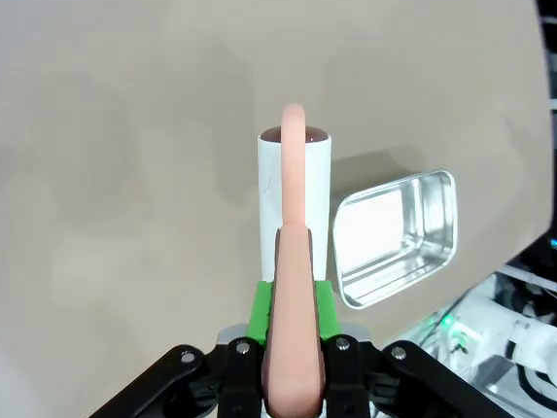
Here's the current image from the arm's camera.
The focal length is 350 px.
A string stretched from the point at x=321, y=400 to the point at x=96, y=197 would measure 27.1 centimetres.
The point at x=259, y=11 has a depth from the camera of 31.9 centimetres.
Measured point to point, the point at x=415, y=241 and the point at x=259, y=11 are 34.7 centimetres apart.
